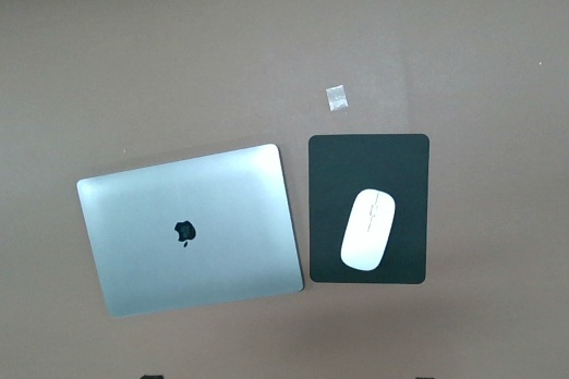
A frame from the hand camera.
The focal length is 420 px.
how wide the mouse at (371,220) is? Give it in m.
0.057 m.
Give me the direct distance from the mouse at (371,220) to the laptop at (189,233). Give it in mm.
258 mm.
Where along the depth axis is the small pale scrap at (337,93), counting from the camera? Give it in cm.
56.6 cm.
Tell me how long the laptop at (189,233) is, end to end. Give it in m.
0.301 m.
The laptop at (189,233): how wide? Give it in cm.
20.7 cm.
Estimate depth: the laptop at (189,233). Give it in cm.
60.2 cm.
